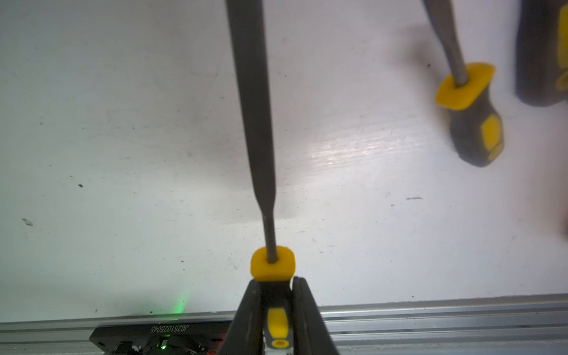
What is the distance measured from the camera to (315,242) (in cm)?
15.2

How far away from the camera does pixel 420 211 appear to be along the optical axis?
0.436ft

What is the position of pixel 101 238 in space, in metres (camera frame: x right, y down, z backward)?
(-0.145, 0.048, -0.160)

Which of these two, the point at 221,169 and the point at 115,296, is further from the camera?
the point at 115,296

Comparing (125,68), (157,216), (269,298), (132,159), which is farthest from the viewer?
(157,216)

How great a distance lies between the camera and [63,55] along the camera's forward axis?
0.096 metres

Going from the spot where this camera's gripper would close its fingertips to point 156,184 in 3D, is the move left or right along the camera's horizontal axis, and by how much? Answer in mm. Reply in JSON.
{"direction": "left", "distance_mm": 83}

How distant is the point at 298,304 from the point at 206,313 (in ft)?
0.638

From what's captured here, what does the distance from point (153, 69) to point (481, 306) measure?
311 mm

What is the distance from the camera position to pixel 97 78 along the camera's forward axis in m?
0.101

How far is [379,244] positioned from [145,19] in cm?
18.8

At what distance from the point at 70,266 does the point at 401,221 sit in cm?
28.4

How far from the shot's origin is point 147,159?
12.3 cm

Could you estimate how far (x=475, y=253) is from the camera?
0.496 ft

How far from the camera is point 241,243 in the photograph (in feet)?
0.514

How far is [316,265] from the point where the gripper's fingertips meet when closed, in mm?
80

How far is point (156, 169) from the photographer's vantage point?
12.6 centimetres

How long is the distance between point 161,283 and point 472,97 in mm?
254

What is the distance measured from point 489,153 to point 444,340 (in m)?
0.230

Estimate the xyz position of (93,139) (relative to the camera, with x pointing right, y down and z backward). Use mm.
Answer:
(-111, -20, -118)

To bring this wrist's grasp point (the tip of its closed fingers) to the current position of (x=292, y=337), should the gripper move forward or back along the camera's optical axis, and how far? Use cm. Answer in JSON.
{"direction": "back", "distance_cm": 3.4}

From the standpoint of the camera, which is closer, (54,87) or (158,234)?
(54,87)

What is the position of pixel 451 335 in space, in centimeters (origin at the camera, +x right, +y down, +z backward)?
(18.3, 16.2, -21.3)

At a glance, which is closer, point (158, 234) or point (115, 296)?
point (158, 234)

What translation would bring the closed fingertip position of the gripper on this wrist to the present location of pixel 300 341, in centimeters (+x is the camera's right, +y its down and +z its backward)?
(0.5, -0.7, 4.0)

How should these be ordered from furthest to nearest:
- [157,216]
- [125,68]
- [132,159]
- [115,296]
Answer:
[115,296]
[157,216]
[132,159]
[125,68]

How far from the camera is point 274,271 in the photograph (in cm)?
7.5
